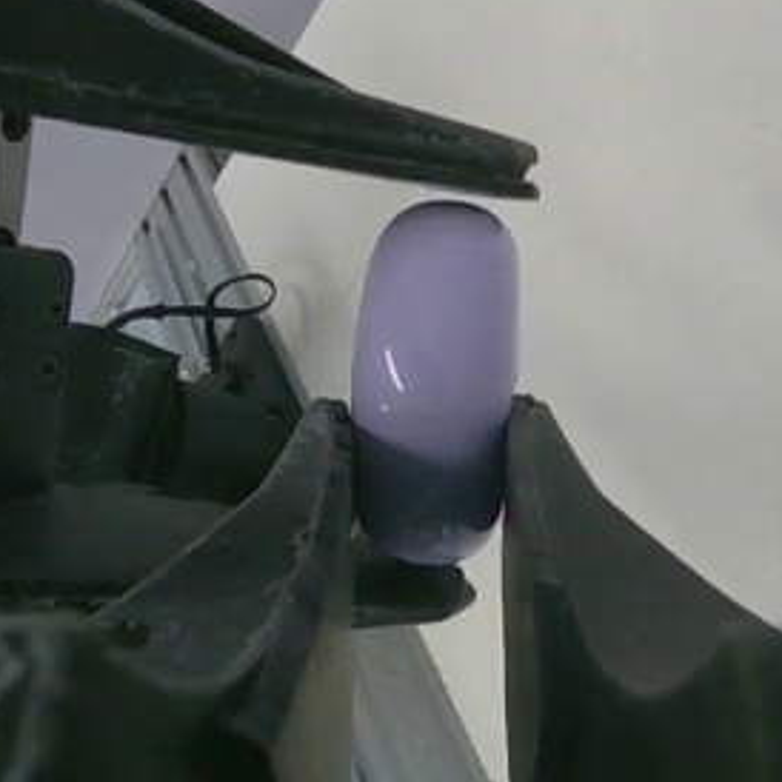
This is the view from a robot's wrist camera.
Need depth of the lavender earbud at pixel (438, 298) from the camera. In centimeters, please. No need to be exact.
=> approx. 13 cm
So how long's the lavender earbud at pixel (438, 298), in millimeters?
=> approx. 45 mm
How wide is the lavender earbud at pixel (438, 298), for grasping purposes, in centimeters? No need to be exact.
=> approx. 2 cm
